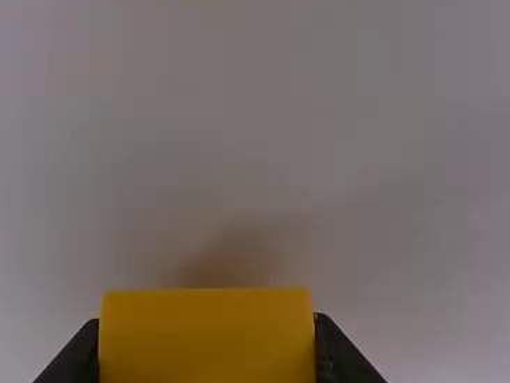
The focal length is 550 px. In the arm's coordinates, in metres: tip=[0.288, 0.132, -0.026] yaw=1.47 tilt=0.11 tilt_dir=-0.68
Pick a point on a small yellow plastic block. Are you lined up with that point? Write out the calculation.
Small yellow plastic block: at (208, 380)
Going straight down, the gripper lands at: (206, 347)
Offset right in the picture ≈ 0.001 m
Offset up in the picture ≈ 0.010 m (measured parallel to the ground, though from here the point appears below the landing spot)
Picture right, in the arm's axes = (cos(yaw), sin(yaw)) = (cos(1.47), sin(1.47)) = (0.101, 0.995)
Picture up, in the arm's axes = (-sin(yaw), cos(yaw)) = (-0.995, 0.101)
Move = offset right · picture right + offset up · picture up = 0.001 · (0.101, 0.995) + 0.010 · (-0.995, 0.101) = (-0.010, 0.002) m
New position = tip + move = (0.288, 0.132) + (-0.010, 0.002) = (0.278, 0.134) m
Distance to move = √((-0.010)² + 0.002²) = 0.010 m
Lined up (within 0.02 m)? 0.010 < 0.02, so yes
